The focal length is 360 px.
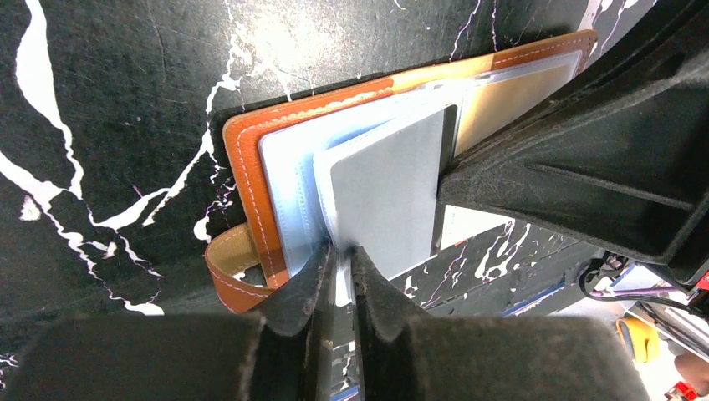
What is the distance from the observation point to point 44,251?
0.335 ft

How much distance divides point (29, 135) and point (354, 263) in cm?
9.1

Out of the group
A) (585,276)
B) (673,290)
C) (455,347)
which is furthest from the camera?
(673,290)

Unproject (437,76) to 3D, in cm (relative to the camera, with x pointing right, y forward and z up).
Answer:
(3.2, 12.9, 4.6)

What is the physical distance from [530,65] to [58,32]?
15.4cm

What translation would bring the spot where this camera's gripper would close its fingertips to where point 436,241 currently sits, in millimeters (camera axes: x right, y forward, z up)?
(44, 24, 0)

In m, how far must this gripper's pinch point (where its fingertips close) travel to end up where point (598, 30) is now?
0.151

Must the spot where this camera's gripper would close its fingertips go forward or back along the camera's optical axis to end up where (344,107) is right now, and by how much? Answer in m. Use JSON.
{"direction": "back", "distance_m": 0.032}

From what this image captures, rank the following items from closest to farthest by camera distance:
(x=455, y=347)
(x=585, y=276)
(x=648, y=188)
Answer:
(x=455, y=347), (x=648, y=188), (x=585, y=276)

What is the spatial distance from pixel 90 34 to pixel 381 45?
0.078 meters

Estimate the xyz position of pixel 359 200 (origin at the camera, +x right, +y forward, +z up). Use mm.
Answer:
(4, 133, 1)

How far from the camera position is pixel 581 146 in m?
0.122

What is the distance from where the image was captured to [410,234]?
159mm

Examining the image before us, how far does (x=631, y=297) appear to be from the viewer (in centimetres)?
42.0

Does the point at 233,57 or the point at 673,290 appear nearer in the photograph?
the point at 233,57

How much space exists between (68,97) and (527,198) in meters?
0.148

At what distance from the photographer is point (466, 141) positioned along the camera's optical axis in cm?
14.7

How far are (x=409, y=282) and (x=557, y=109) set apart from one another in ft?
0.408

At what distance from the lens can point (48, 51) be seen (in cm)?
7.8

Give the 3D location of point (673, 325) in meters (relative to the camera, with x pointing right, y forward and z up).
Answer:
(0.589, 0.647, -0.220)

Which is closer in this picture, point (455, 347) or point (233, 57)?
point (455, 347)

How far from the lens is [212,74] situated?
0.316ft

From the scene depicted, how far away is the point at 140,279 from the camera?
123 mm

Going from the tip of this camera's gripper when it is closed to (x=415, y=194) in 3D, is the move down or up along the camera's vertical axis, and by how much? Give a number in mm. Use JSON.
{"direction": "up", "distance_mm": 22}

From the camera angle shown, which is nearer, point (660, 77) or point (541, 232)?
point (660, 77)

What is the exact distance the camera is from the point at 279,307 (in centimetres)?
8.0
